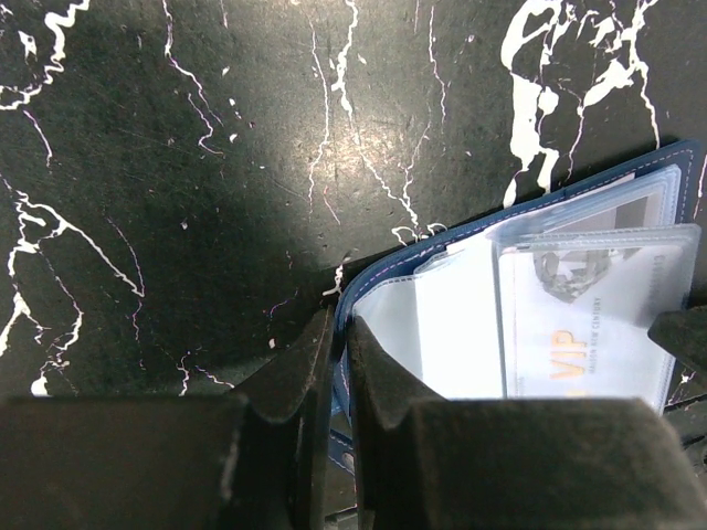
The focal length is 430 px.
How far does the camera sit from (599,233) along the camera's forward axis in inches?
5.97

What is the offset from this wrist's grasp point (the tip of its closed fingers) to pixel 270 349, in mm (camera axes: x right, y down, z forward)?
(-25, 10, 6)

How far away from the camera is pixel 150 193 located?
0.390 ft

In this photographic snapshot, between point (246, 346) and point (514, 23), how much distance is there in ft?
0.433

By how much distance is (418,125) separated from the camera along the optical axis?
0.430 ft

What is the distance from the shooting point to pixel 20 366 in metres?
0.132

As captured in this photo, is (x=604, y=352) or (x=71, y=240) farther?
(x=604, y=352)

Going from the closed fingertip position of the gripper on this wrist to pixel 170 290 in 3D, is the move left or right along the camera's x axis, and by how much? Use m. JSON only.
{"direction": "left", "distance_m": 0.052}

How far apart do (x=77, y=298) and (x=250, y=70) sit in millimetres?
83

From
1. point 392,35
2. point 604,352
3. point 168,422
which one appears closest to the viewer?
point 168,422

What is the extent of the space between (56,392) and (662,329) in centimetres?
19.8

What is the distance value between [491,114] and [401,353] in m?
0.089

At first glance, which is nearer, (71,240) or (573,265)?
(71,240)

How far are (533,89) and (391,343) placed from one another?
0.097 meters

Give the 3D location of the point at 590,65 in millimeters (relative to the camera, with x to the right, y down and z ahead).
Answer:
(79, -65, 138)

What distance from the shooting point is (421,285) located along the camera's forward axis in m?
0.155

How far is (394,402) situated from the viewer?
0.248ft

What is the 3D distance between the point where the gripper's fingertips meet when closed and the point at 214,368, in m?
0.047

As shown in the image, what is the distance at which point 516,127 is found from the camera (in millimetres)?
141

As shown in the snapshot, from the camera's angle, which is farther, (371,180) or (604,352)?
(604,352)

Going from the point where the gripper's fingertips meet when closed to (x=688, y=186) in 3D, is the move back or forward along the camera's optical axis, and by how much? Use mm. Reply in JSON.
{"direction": "forward", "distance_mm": 25}

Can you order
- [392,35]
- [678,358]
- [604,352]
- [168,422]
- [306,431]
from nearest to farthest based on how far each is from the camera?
1. [168,422]
2. [306,431]
3. [392,35]
4. [678,358]
5. [604,352]

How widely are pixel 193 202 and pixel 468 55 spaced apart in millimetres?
90

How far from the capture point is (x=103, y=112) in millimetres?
107

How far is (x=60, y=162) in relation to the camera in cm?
10.9

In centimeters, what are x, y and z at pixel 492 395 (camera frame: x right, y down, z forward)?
(6.4, 5.6, 18.8)

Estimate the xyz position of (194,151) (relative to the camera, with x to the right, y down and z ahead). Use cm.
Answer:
(-4.1, -3.2, 11.7)
